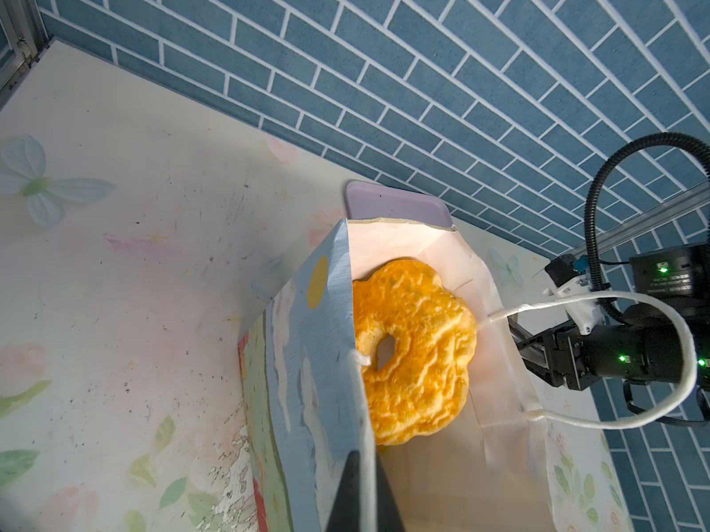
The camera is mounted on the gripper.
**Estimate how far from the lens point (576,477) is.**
About 55.3 centimetres.

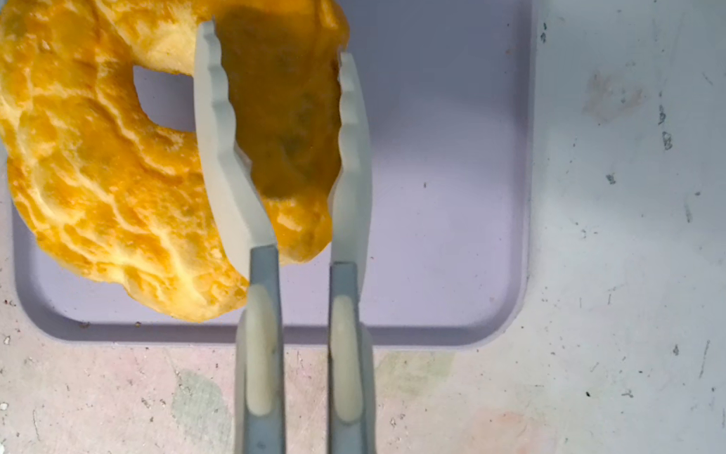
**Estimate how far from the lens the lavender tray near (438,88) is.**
About 26.8 centimetres.

